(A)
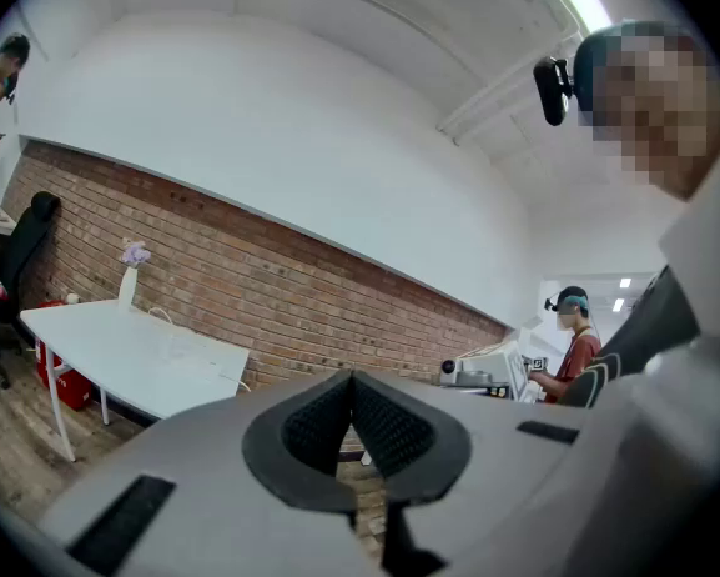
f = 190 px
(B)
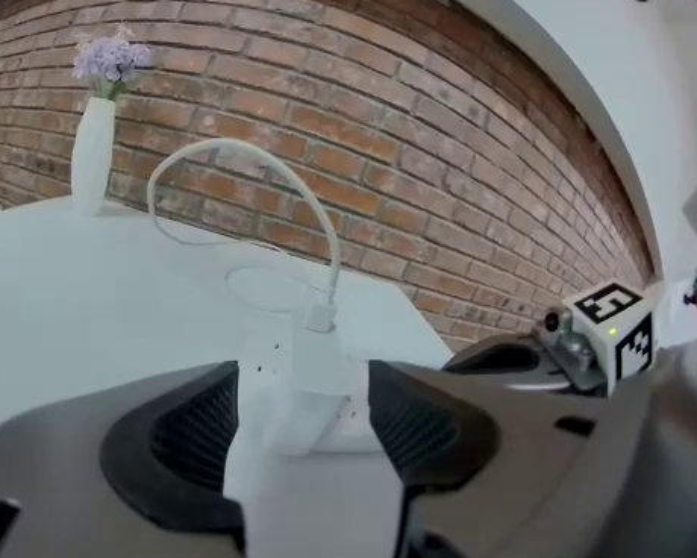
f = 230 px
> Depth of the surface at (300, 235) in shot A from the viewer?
0.993 metres
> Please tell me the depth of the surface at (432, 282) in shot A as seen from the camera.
1.226 metres
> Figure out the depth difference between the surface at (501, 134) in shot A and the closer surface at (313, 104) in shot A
0.480 metres
